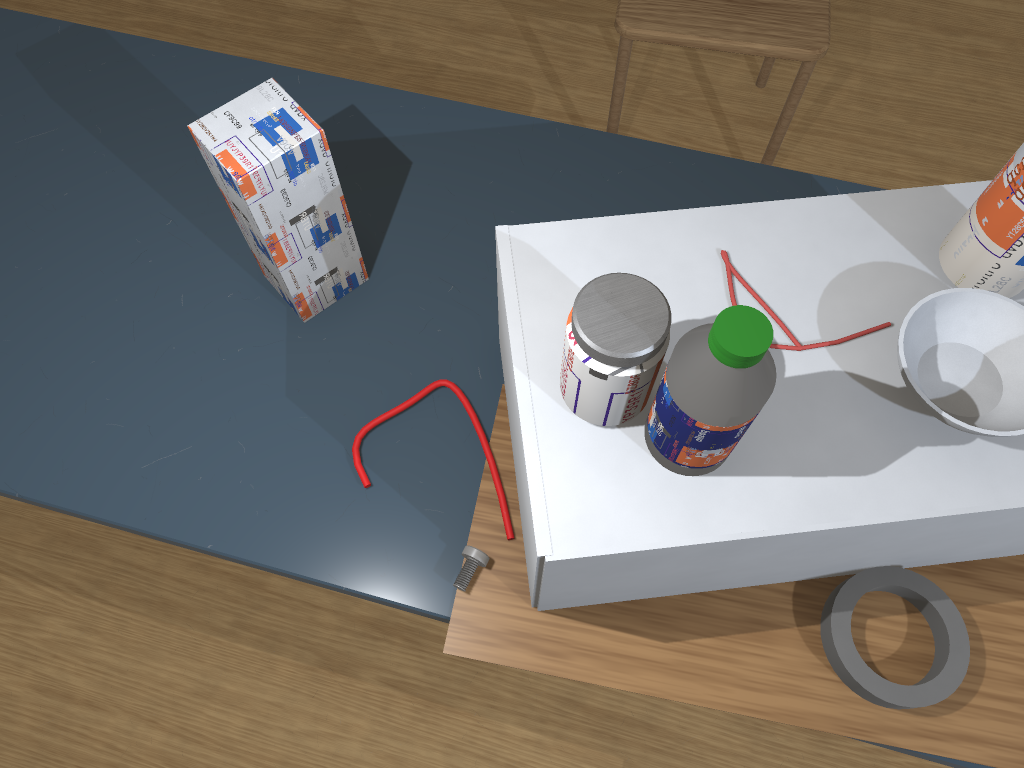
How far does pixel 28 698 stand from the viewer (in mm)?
1503

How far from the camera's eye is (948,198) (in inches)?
24.00

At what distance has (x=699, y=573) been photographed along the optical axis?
0.584 meters

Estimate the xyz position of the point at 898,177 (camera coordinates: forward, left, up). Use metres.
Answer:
(2.036, -0.995, 0.531)

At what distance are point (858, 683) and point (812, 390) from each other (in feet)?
0.795

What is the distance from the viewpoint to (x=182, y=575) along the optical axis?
160.3cm

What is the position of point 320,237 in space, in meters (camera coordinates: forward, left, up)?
(0.696, 0.168, 0.129)

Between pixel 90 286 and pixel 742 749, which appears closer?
pixel 90 286

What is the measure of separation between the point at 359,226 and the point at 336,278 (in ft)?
0.304

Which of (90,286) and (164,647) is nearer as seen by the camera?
(90,286)

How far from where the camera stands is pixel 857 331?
55.9 centimetres

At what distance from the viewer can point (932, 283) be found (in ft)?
1.891

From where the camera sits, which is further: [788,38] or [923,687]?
[788,38]

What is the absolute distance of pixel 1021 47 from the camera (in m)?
2.234

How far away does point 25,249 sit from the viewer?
0.812 metres

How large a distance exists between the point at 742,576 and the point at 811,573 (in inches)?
2.62

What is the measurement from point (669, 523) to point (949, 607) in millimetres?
294

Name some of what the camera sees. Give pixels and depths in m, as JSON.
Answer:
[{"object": "bowl", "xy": [966, 360], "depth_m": 0.545}]
